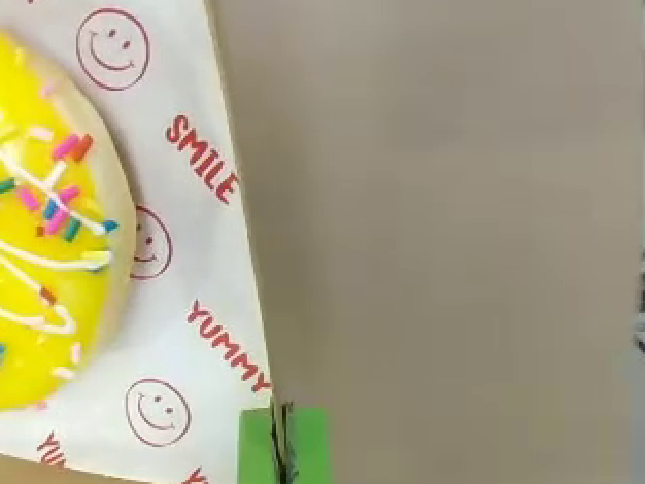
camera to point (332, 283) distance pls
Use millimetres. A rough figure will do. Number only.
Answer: 319
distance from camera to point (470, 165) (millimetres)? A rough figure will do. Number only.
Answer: 308
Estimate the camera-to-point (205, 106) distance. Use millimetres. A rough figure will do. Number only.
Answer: 153
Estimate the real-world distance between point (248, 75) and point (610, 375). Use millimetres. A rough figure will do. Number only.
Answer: 215
